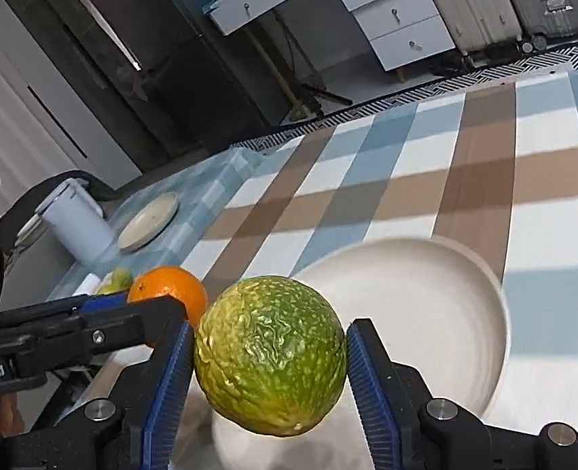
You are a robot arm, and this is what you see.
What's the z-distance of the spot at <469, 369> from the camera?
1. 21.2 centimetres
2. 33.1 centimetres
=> 1
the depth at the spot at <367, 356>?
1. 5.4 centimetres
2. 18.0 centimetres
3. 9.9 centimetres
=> 3
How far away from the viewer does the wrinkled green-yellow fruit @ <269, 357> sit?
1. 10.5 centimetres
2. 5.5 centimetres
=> 1
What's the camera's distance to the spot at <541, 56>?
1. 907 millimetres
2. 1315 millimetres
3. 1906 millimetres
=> 2
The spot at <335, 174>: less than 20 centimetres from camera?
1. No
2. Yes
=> 1
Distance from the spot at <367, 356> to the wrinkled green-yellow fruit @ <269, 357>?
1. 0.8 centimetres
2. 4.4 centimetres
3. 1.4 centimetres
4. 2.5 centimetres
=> 4
